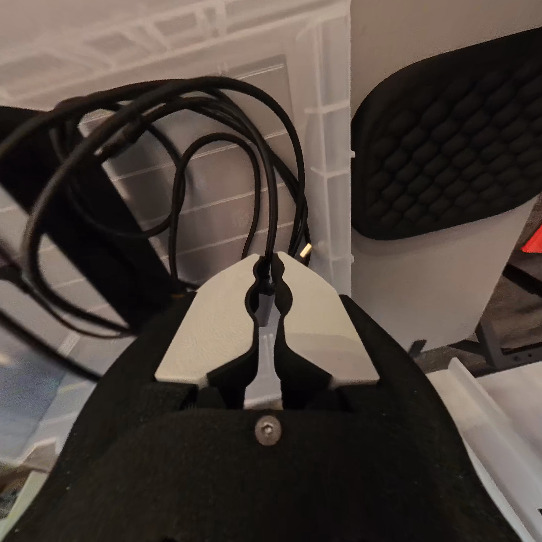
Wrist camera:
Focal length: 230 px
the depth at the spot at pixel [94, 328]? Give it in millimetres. 239 mm.
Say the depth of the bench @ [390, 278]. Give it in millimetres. 260 mm.
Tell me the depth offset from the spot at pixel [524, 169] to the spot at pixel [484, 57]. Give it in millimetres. -42 mm.
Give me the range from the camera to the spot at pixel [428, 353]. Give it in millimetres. 1866 mm.
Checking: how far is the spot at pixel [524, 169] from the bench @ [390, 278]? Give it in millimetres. 137 mm.
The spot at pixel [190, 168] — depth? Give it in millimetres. 164 mm.
